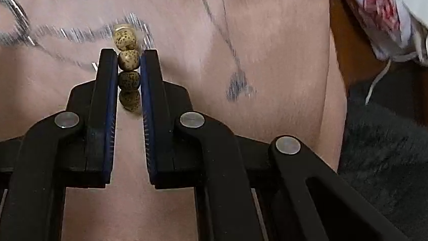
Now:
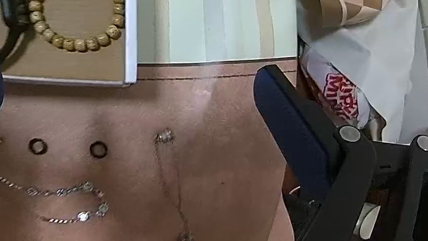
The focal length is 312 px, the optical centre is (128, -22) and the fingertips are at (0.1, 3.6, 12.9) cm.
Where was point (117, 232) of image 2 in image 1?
[166, 74]
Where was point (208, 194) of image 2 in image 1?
[256, 26]
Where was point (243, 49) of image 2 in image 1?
out of view
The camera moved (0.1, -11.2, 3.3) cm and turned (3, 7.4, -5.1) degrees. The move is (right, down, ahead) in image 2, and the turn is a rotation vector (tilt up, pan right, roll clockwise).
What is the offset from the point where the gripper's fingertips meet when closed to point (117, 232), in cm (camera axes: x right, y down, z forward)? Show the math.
In image 1: (166, 74)
Lens distortion: too large to triangulate
Depth by eye ≈ 17.8 cm
Right of the camera ≈ -0.8 cm
Down from the camera ≈ 19.2 cm
Offset = (right, down, depth) - fingertips = (-0.8, 19.2, 17.8) - (0.1, 3.6, 12.9) = (-0.9, 15.6, 4.9) cm
Between the fingers? no
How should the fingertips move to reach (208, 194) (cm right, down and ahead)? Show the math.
In image 1: (256, 26)
Lens distortion: too large to triangulate
Depth by eye ≈ 19.0 cm
Right of the camera ≈ 6.1 cm
Down from the camera ≈ 16.4 cm
Offset = (right, down, depth) - fingertips = (6.1, 16.4, 19.0) - (0.1, 3.6, 12.9) = (6.0, 12.8, 6.1) cm
Between the fingers? no
